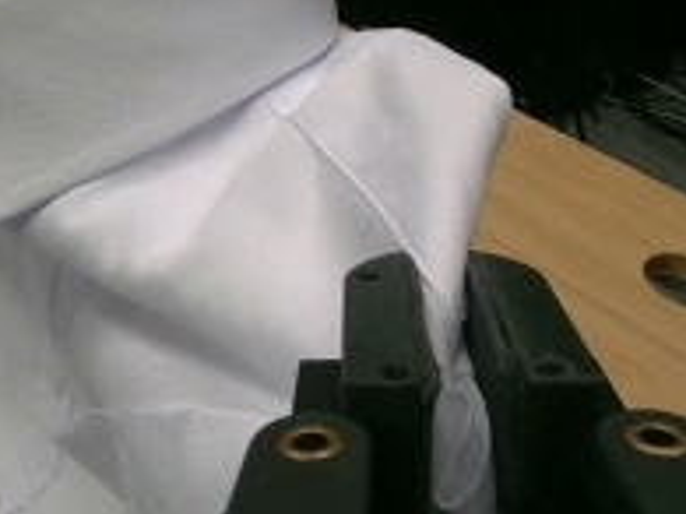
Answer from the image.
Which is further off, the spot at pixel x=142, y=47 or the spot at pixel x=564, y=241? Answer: The spot at pixel x=564, y=241.
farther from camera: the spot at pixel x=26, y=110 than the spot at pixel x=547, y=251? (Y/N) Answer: N.
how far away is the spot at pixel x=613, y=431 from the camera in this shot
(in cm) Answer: 6.9 centimetres.
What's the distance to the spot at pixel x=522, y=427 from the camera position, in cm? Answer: 7.4 centimetres.
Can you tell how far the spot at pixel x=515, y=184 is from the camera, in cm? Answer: 50.9 centimetres.
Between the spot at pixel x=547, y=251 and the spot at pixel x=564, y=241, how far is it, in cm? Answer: 1.8 centimetres.
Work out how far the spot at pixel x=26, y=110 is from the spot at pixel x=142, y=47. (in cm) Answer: 2.3 centimetres.
